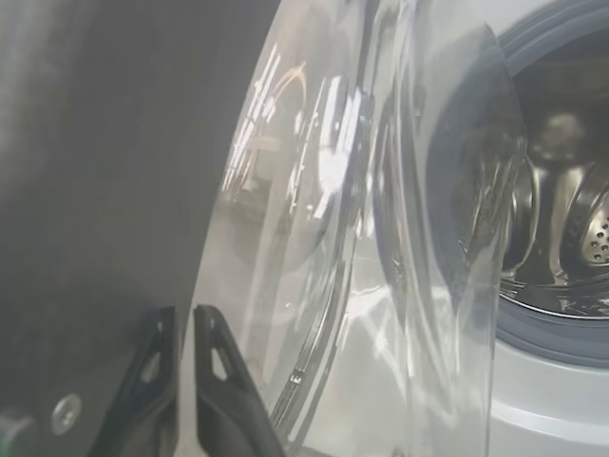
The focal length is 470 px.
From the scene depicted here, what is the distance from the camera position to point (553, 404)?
52.6 centimetres

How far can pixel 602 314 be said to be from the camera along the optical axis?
51.5 cm

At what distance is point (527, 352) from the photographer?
1.754 ft

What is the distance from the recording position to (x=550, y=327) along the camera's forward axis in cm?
52.6

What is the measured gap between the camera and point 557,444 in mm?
530
